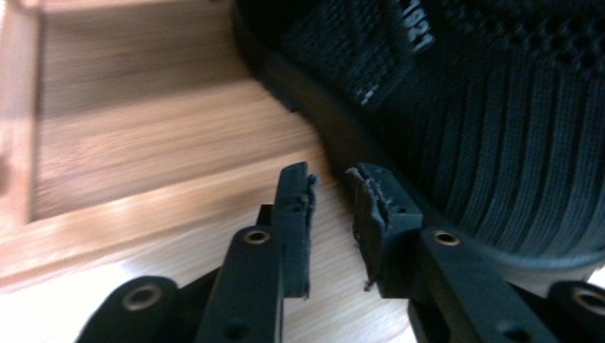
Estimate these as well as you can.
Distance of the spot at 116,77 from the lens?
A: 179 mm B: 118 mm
A
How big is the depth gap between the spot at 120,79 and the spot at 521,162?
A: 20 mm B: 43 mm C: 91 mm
C
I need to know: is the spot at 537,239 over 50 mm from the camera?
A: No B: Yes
B
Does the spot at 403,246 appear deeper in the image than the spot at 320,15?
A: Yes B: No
B
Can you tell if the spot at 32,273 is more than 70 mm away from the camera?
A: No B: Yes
B
